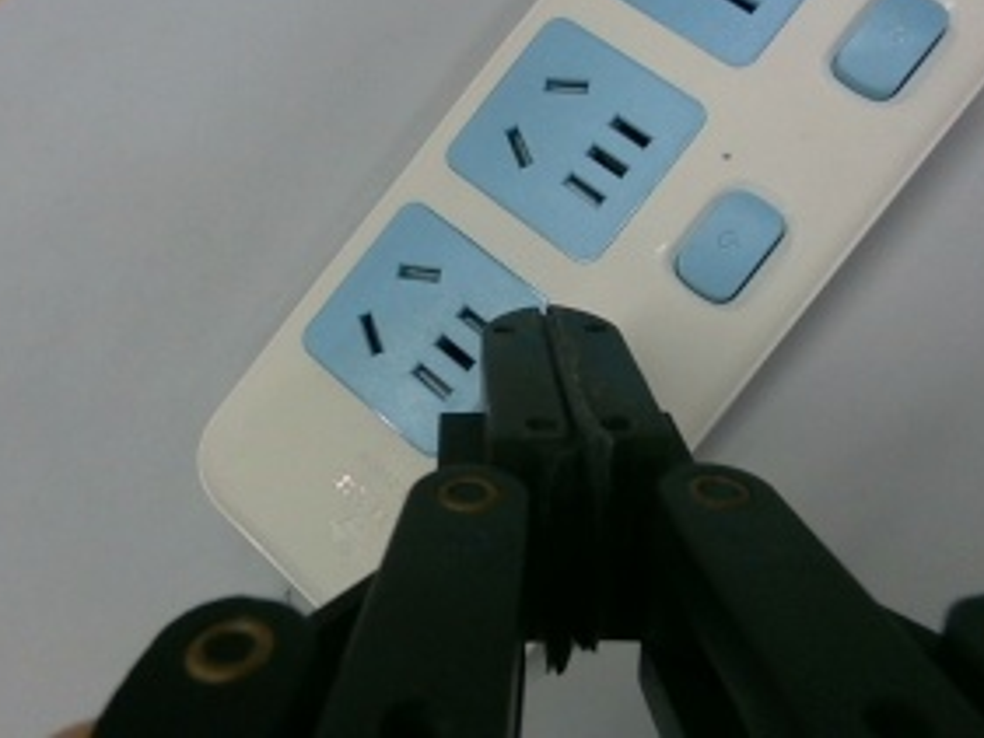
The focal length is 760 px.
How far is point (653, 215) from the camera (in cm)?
12.9
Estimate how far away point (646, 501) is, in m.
0.076
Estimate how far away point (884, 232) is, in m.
0.149
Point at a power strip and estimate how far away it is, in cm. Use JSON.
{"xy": [698, 120], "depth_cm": 12.9}
